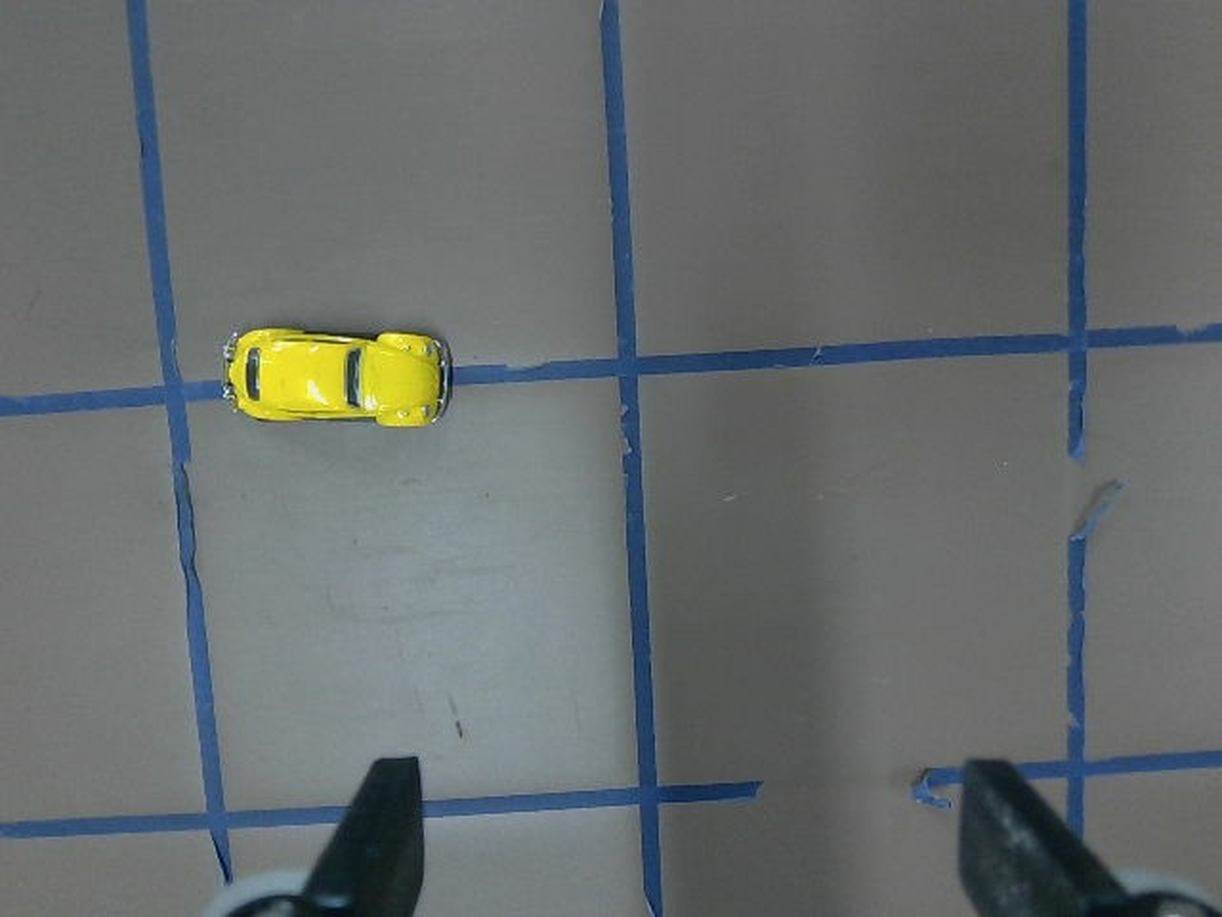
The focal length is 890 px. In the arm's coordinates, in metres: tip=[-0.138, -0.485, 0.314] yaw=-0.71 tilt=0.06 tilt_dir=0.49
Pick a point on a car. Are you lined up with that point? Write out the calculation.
Car: at (338, 375)
Spot straight below the gripper: (630, 534)
Error right in the image ≈ -0.144 m
Error up in the image ≈ 0.089 m
Image right, in the arm's axes = (cos(yaw), sin(yaw)) = (cos(-0.71), sin(-0.71)) = (0.758, -0.652)
Image up, in the arm's axes = (-sin(yaw), cos(yaw)) = (0.652, 0.758)
Move = error right * image right + error up * image up = -0.144 * (0.758, -0.652) + 0.089 * (0.652, 0.758) = (-0.051, 0.161) m
Goal = tip + move = (-0.138, -0.485) + (-0.051, 0.161) = (-0.189, -0.324) m
Length of the move = sqrt((-0.051)^2 + 0.161^2) = 0.169 m
Lined up (within 0.02 m)? 0.169 >= 0.02, so no
